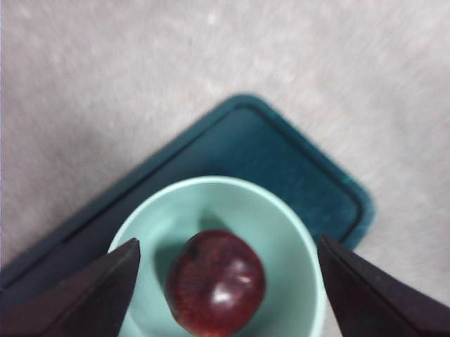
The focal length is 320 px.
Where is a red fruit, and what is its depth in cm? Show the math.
Position in the image: (214, 289)
Edges: (176, 259), (254, 311)
Span in pixels = √((254 − 176)² + (311 − 259)²) = 94 px
Actual span ≈ 5.4 cm
Distance = focal length × actual span / span in pixels = 320 × 5.4 / 94 = 18.4 cm
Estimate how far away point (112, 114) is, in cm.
27.1
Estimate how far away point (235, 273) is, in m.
0.18
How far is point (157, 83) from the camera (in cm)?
29.0
